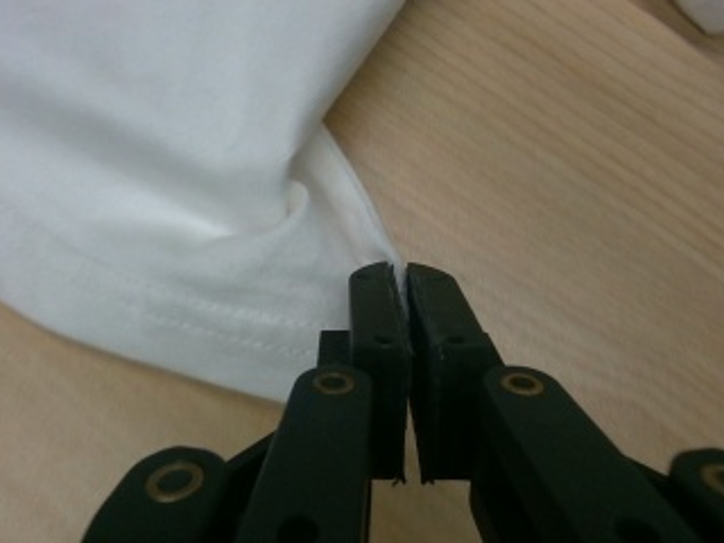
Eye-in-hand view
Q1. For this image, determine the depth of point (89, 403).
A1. Point (89, 403) sits about 12.3 centimetres away.

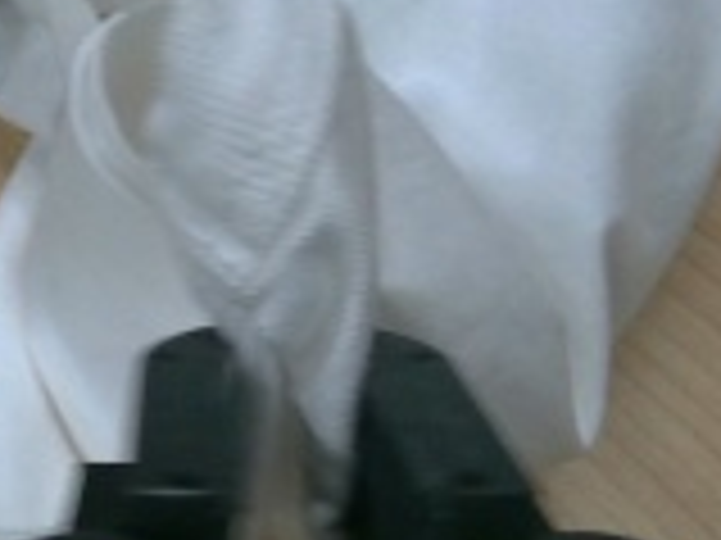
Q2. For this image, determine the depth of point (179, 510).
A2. Point (179, 510) sits about 7.2 centimetres away.

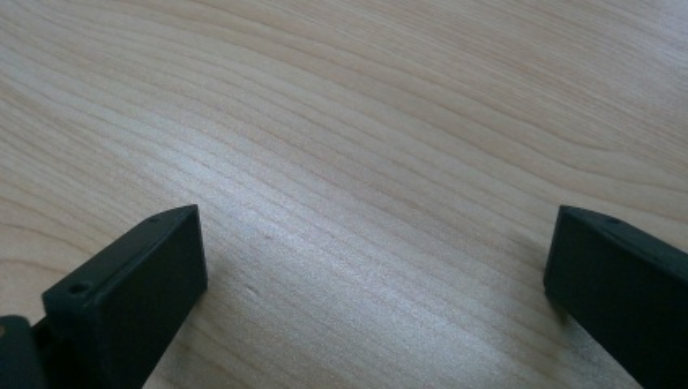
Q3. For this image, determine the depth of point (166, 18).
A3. Point (166, 18) sits about 14.5 centimetres away.

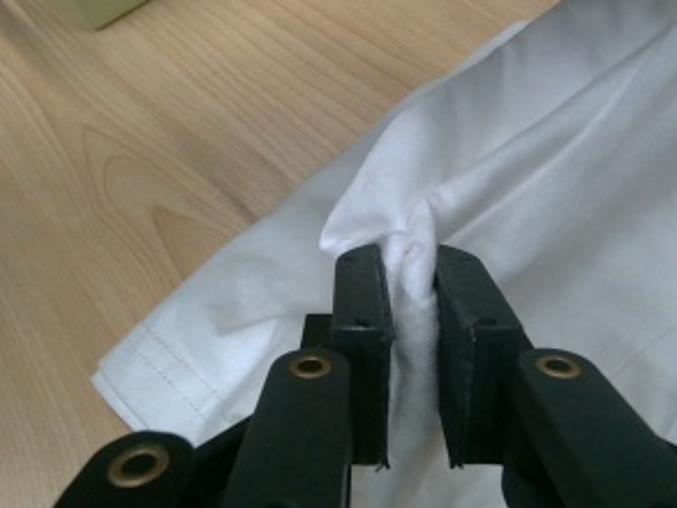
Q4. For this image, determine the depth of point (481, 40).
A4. Point (481, 40) sits about 23.7 centimetres away.

